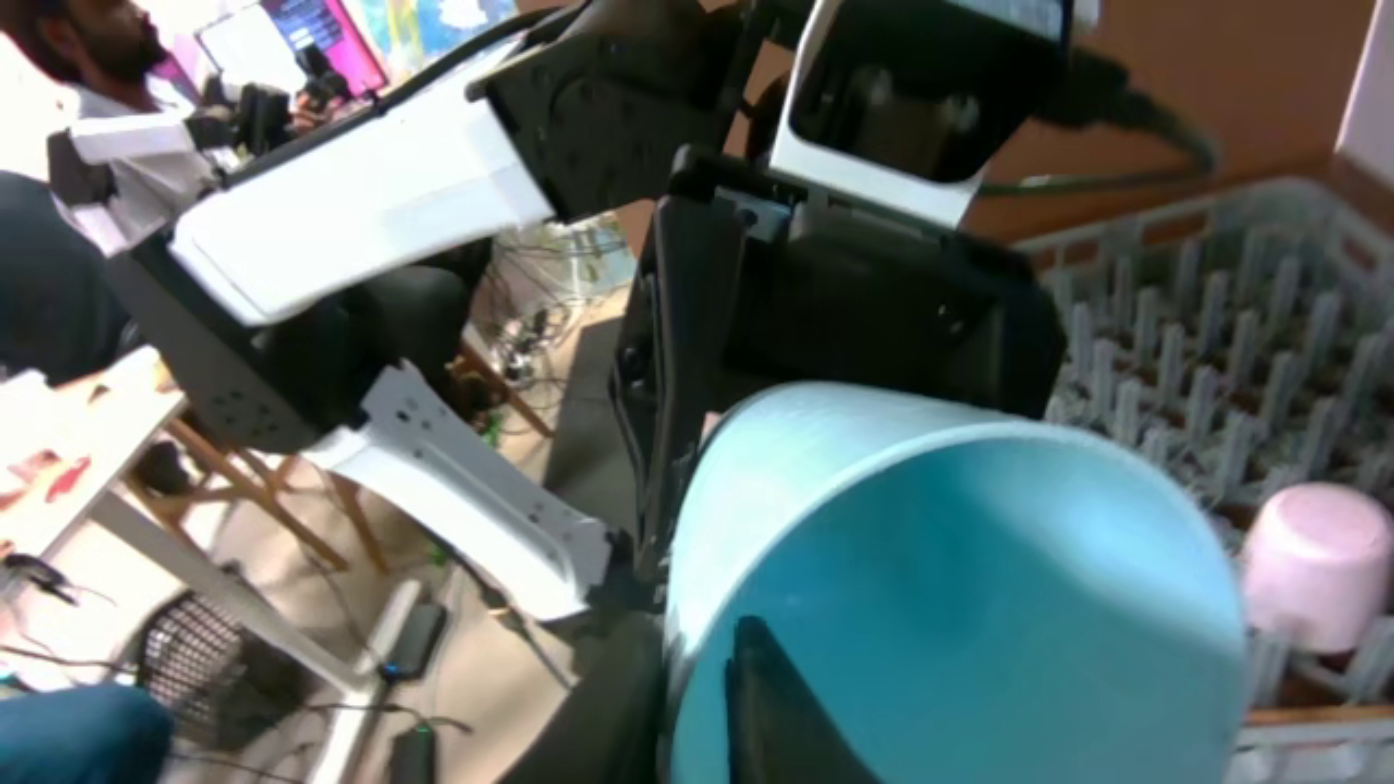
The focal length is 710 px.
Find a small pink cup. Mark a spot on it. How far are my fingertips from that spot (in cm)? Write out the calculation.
Where the fingertips would meet: at (689, 650), depth ~ 9.5 cm
Small pink cup: at (1318, 571), depth ~ 40.1 cm
Ahead = object depth - fingertip depth = 40.1 - 9.5 = 30.6 cm
Right of the fingertips ~ 36.0 cm
Down from the fingertips ~ 6.9 cm
Distance = sqrt(ahead**2 + right**2 + down**2) = sqrt(30.6**2 + 36.0**2 + 6.9**2) = 47.7 cm
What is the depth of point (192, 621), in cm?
194.3
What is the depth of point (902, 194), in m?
0.170
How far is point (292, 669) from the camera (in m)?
1.830
